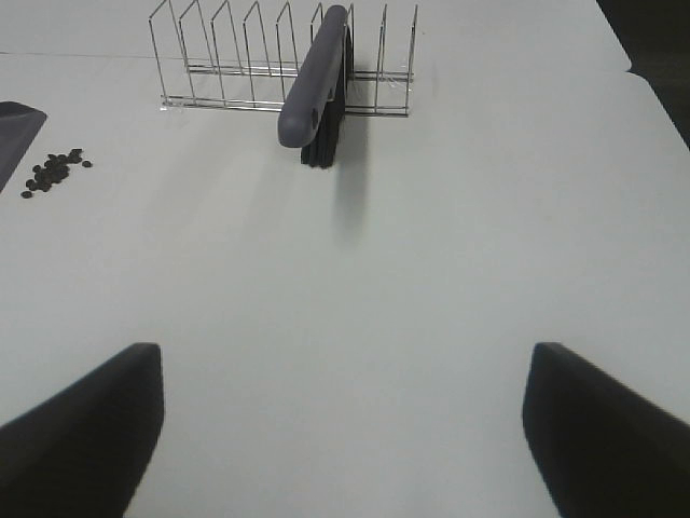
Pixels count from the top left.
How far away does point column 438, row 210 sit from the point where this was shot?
about 0.52 m
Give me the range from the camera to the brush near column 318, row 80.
about 0.46 m
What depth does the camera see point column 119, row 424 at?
about 0.10 m
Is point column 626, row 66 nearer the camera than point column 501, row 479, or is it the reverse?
point column 501, row 479
